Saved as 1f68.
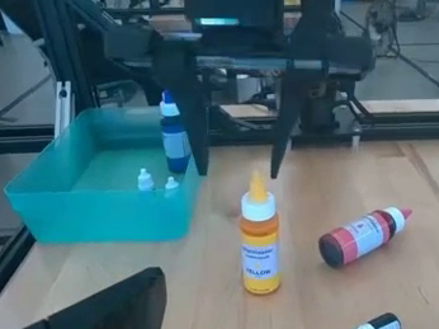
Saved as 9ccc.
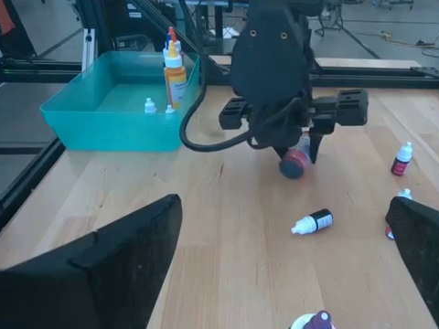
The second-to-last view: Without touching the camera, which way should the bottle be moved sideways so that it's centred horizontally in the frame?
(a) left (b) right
(a) left
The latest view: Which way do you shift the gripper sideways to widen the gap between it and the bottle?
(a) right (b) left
(b) left
